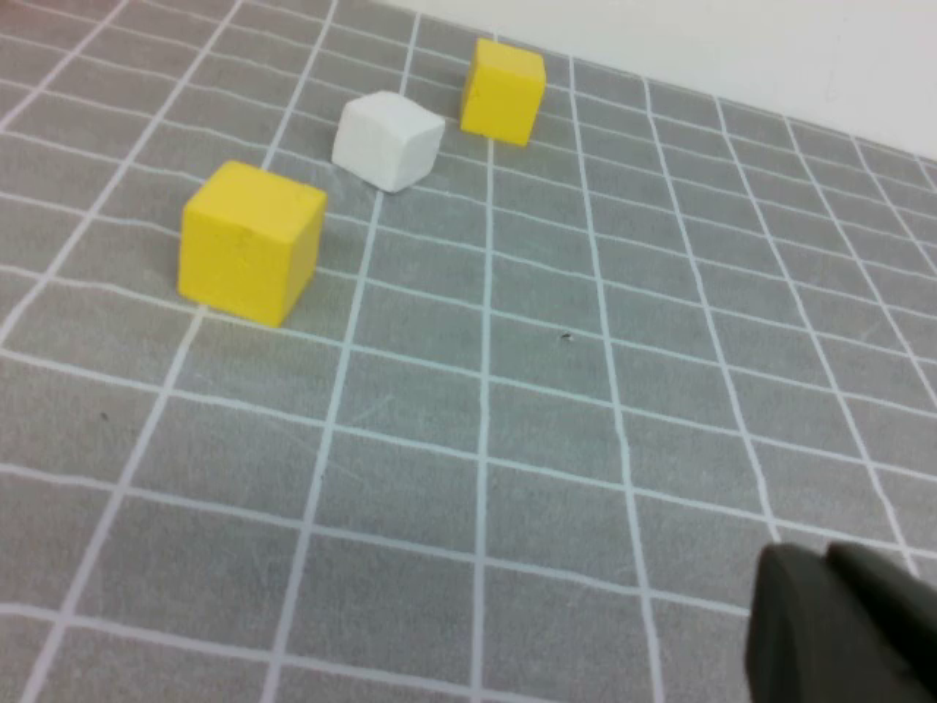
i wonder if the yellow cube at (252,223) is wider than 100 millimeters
No
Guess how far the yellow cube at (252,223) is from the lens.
About 27.4 centimeters
